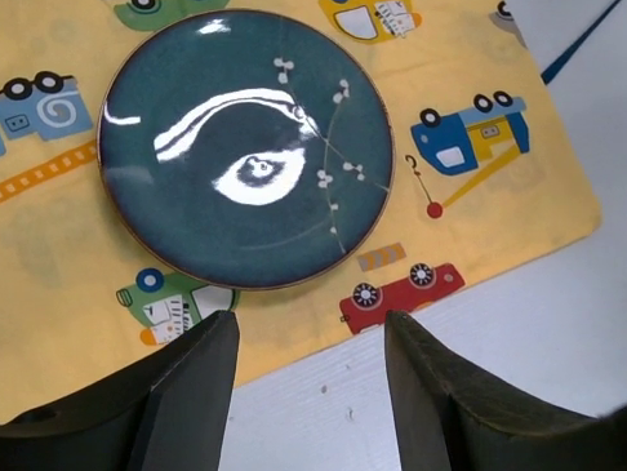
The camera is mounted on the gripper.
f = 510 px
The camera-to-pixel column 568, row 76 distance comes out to 18.6 in.
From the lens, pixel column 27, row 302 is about 13.7 in away.
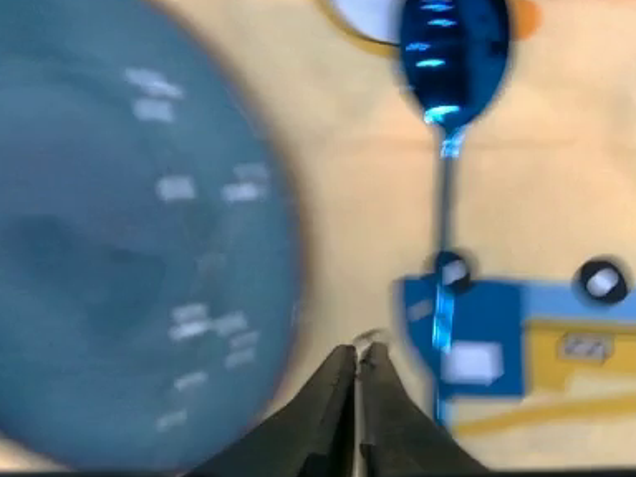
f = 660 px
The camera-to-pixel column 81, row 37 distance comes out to 10.7 in.
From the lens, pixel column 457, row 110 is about 9.5 in away.
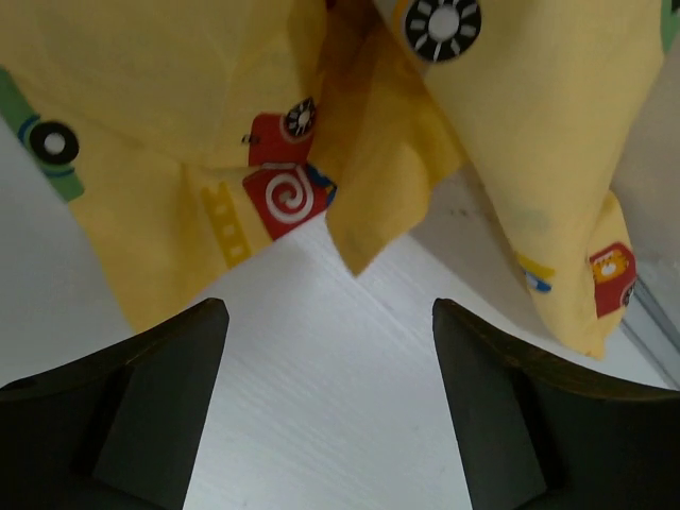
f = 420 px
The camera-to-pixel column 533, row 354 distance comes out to 3.6 in.
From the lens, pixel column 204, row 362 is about 5.0 in away.
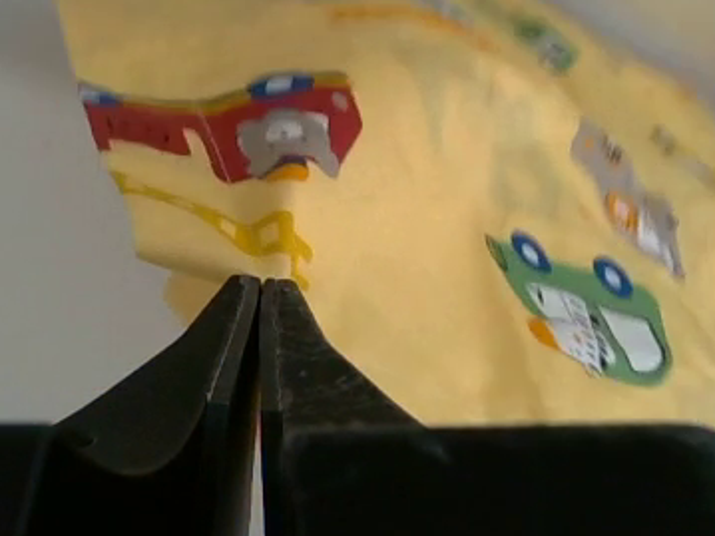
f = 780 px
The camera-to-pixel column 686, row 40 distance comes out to 23.3 in.
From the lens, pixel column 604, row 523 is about 1.3 in away.
